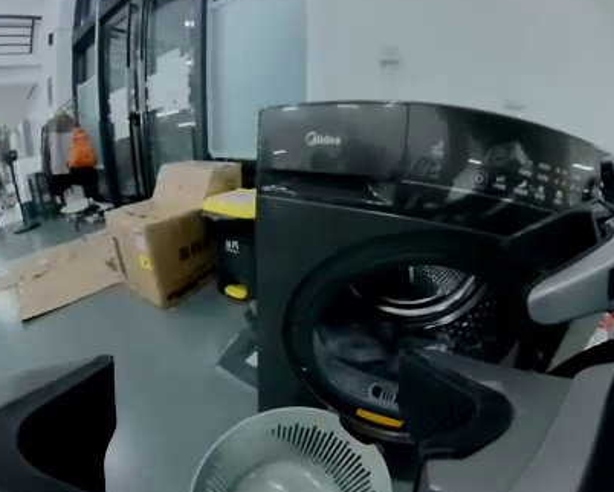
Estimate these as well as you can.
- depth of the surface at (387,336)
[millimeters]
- 577 mm
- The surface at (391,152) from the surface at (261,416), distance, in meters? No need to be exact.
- 0.51 m
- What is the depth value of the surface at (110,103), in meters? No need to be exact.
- 1.74 m
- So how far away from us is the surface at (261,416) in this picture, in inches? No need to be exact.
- 16 in
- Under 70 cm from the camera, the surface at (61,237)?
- no
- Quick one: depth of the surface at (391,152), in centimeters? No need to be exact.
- 26 cm
